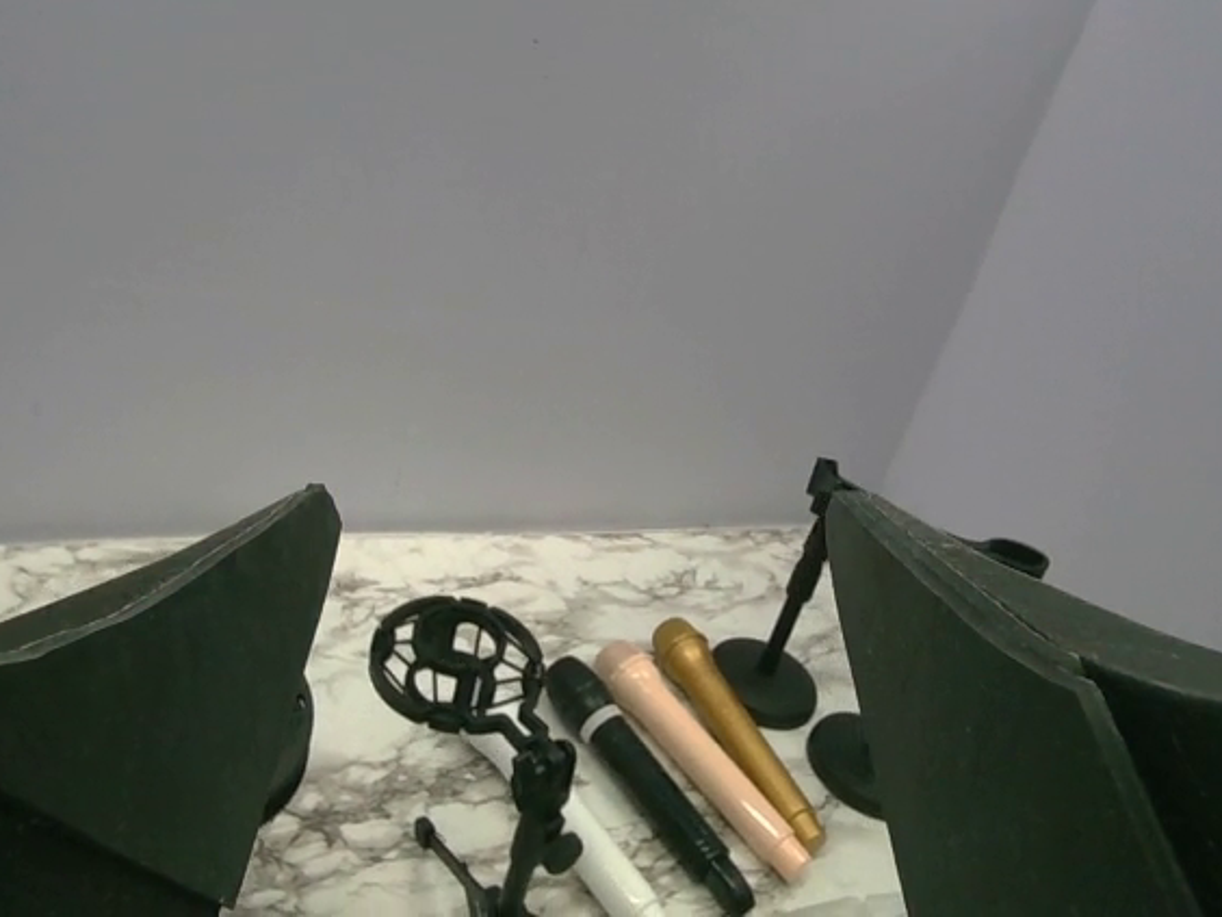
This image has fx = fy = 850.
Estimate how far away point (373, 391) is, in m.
0.802
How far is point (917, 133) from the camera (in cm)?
93.2
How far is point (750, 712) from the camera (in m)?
0.761
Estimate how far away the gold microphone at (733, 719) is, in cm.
71.5
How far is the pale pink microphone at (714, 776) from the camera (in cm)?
66.0
